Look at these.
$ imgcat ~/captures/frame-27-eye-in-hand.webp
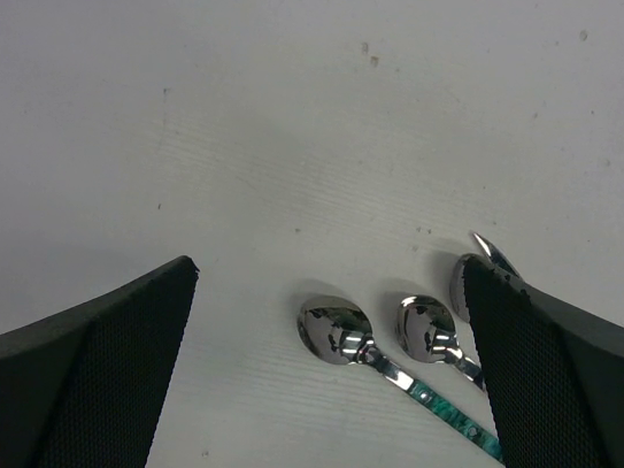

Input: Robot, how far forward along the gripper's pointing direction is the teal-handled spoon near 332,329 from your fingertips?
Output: About 51 millimeters.
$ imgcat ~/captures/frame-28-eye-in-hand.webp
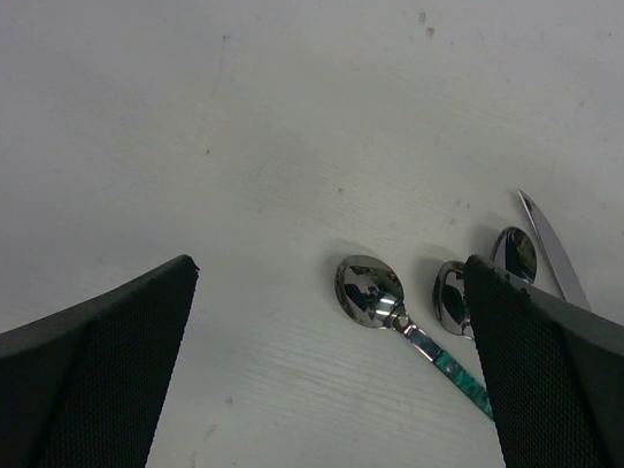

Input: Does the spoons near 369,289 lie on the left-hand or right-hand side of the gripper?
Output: Confirmed: right.
